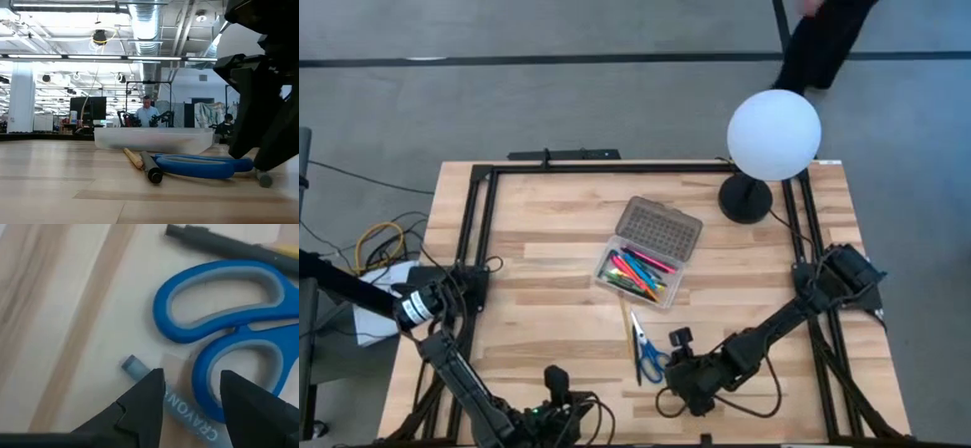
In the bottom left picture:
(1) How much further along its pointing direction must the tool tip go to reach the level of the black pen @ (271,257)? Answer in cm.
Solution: ~4.2 cm
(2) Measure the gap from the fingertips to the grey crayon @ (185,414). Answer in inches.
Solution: ~0.6 in
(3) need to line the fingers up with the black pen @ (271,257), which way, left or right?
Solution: Right
